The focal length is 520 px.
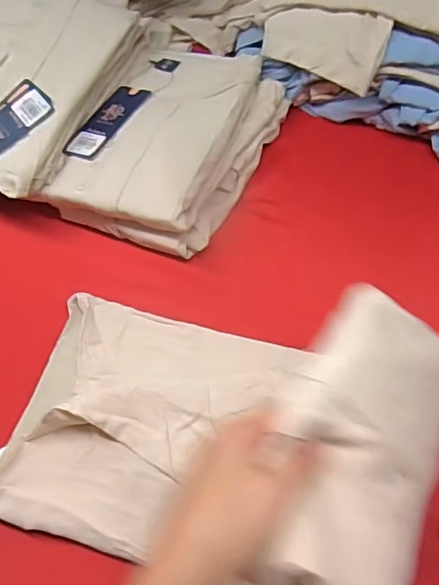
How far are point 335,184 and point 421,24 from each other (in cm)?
16.6

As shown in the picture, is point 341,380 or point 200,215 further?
point 200,215

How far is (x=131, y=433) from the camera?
1.404 feet

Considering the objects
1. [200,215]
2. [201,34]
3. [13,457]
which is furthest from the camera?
[201,34]

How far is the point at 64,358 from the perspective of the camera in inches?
19.28

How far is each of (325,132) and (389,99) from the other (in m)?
0.076

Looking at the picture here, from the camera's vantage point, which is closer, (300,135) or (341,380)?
(341,380)

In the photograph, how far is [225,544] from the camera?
254 millimetres

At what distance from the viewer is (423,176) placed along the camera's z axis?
56.9 cm

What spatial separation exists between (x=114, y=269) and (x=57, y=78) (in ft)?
0.713

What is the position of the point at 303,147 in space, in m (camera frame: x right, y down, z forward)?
(0.096, -0.164, 0.600)

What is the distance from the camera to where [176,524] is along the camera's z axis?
0.882 ft

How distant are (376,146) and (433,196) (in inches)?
3.48

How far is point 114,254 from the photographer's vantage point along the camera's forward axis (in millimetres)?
576

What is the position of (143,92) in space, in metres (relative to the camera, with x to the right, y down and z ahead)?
(-0.088, -0.232, 0.611)

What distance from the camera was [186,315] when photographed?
55.9 centimetres

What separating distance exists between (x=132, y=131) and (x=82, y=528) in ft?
1.311

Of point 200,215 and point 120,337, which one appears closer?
point 120,337

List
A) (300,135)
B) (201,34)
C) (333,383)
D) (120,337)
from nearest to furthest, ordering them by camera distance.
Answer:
1. (333,383)
2. (120,337)
3. (300,135)
4. (201,34)

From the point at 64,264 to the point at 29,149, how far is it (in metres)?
0.124

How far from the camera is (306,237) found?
0.563 m

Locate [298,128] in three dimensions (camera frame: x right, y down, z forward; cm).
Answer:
(9.2, -19.1, 61.7)

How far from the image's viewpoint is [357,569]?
29.3cm
